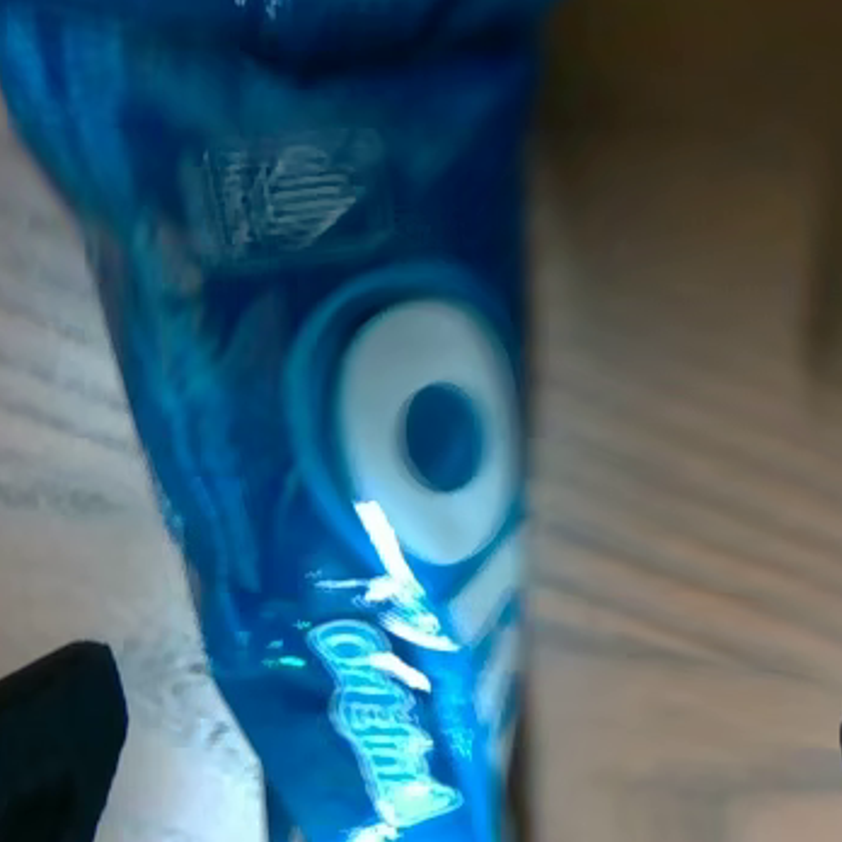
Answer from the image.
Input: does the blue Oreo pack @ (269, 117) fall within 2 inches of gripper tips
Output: No
